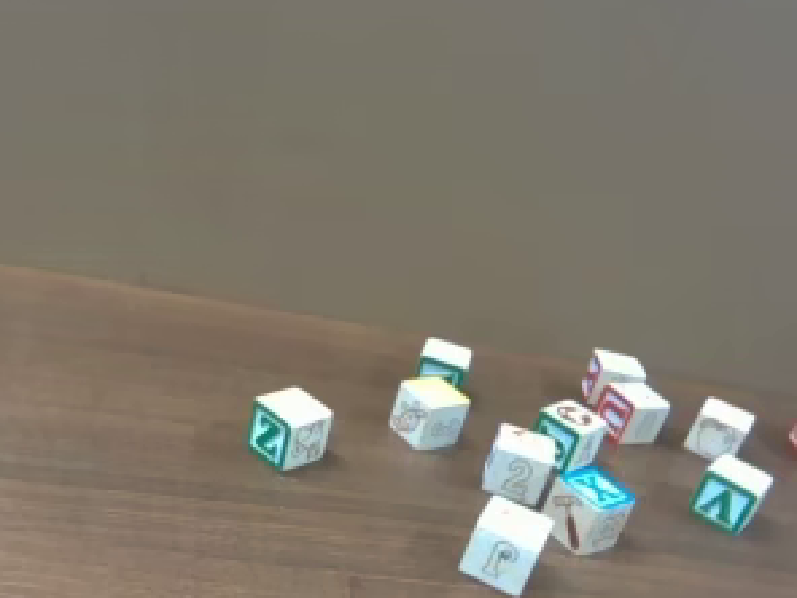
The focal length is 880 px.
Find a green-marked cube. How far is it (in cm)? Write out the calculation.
Pixel: (731, 491)
Edge pixels: (715, 524), (745, 463)
Span in the image = sqrt((745 - 715)^2 + (524 - 463)^2) = 68 px
Real span ≈ 3.7 cm
Depth = focal length * real span / span in the image = 880 * 3.7 / 68 = 47.9 cm
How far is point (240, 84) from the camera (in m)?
0.555
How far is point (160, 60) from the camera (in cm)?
54.7
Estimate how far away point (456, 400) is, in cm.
49.4
